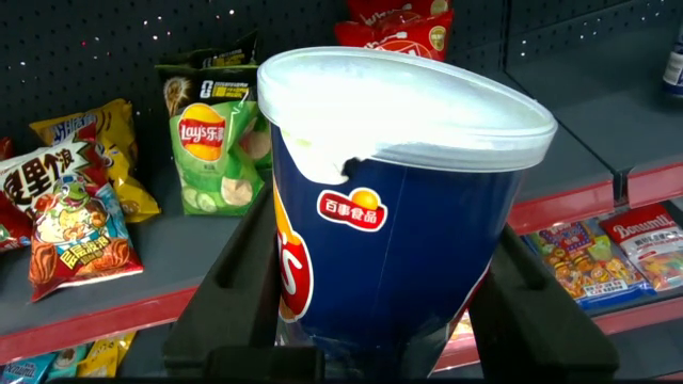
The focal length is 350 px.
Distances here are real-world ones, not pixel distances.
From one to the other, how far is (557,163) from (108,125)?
2.086ft

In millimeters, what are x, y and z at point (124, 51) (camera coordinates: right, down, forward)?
(-329, -216, 523)

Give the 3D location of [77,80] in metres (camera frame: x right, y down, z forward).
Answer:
(-0.416, -0.179, 0.544)

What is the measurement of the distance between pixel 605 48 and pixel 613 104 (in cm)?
16.6

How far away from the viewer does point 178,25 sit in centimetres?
50.6

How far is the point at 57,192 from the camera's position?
1.503 feet

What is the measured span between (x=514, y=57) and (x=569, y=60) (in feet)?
0.27

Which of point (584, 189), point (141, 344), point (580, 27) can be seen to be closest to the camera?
point (584, 189)

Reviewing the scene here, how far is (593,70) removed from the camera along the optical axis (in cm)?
53.3

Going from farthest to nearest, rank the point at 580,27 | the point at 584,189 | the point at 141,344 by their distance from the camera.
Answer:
the point at 141,344
the point at 580,27
the point at 584,189

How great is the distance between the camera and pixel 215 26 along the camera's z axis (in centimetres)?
51.2

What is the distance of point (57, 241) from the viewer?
449 millimetres

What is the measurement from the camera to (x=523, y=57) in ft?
1.94

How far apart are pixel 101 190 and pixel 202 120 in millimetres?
192

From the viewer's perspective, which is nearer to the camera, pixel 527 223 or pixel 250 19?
pixel 527 223

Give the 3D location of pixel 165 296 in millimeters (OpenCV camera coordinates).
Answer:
(-221, 127, 434)

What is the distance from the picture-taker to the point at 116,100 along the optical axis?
0.56 m

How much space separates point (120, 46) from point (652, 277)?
1.01 m

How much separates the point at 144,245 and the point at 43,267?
0.12 metres

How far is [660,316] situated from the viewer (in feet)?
2.25

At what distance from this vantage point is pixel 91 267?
459mm

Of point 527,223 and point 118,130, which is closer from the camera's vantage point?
point 527,223

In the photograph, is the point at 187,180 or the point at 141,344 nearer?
the point at 187,180
